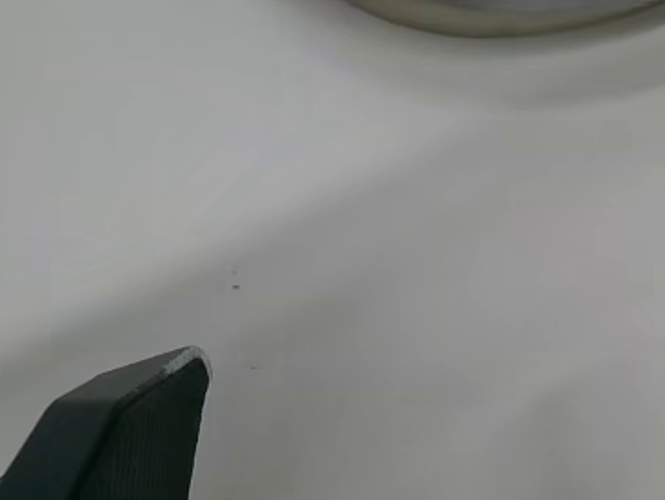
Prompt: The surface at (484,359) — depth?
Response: Maybe 130 millimeters.

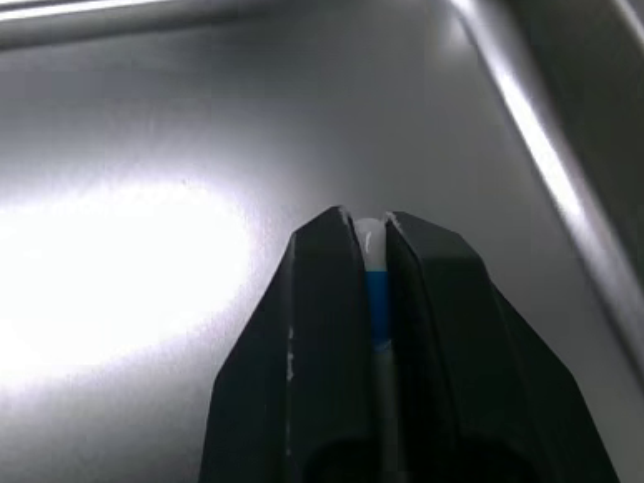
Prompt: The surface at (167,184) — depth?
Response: Maybe 120 millimeters.

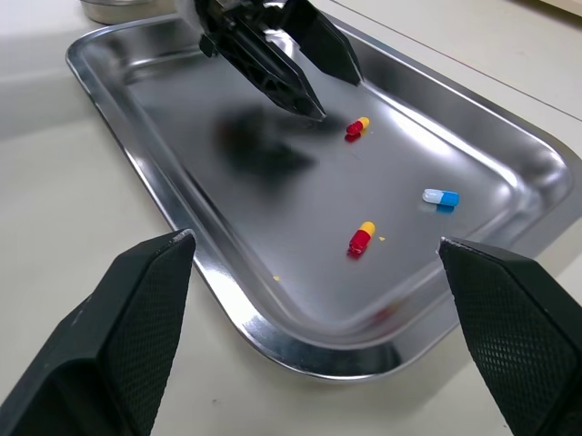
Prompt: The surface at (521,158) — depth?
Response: Maybe 214 millimeters.

